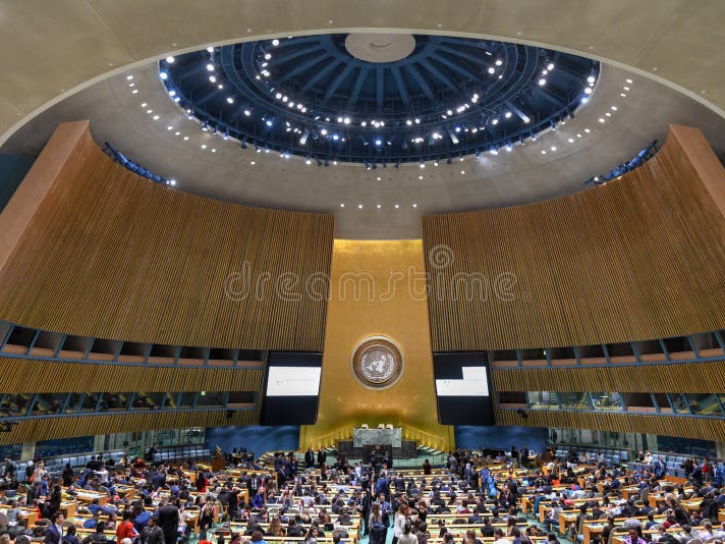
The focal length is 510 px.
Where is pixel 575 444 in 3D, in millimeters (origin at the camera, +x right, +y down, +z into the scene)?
(8552, 6916, 19997)

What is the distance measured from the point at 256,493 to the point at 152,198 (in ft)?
32.9

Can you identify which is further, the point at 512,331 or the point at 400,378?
the point at 400,378

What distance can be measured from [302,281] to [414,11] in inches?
589

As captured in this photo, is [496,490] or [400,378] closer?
[496,490]

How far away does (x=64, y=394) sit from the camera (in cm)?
1591

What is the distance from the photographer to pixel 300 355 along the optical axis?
20.7 meters

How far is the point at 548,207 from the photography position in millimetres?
18934

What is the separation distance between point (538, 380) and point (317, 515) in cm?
1216

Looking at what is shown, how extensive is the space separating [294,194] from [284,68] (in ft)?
18.4

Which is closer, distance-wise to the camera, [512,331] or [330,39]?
[330,39]

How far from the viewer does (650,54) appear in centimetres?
732

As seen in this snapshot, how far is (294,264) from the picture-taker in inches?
823

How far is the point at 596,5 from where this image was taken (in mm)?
6503

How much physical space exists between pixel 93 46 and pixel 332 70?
1125 centimetres

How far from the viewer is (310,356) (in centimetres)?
2072

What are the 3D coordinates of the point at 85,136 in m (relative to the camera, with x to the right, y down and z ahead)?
(-7.50, -3.68, 13.91)

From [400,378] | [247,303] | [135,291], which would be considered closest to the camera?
[135,291]

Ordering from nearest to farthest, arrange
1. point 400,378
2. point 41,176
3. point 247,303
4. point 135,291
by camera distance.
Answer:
1. point 41,176
2. point 135,291
3. point 247,303
4. point 400,378

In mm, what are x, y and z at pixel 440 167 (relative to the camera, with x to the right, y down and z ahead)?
(3068, -4101, 19775)

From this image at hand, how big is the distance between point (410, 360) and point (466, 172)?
9354 millimetres

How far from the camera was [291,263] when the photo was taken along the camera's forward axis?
68.3ft

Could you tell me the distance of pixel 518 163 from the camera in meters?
19.0
